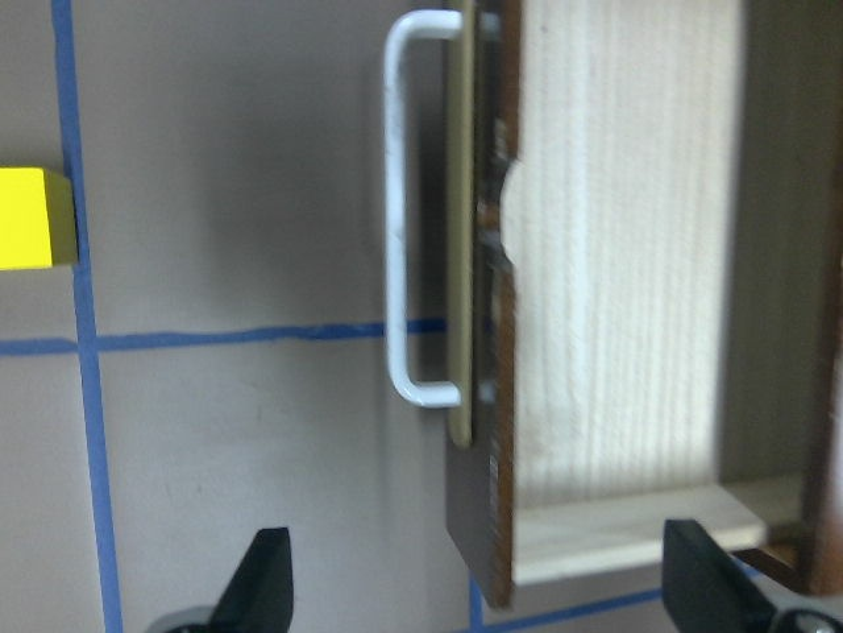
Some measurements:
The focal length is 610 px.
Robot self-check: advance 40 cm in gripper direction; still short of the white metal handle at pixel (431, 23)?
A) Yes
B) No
B)

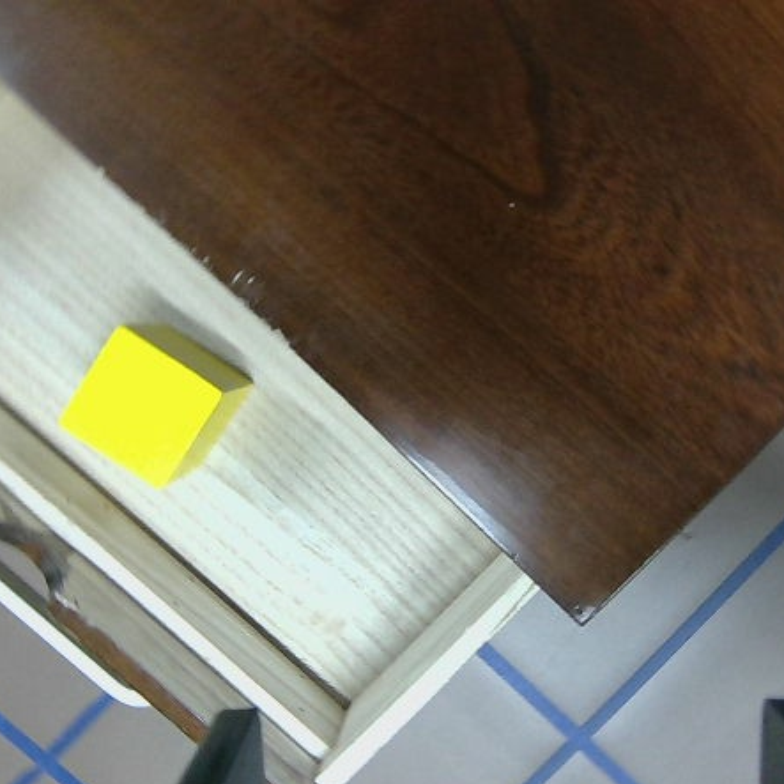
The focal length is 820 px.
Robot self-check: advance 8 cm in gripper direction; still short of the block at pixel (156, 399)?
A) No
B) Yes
B)

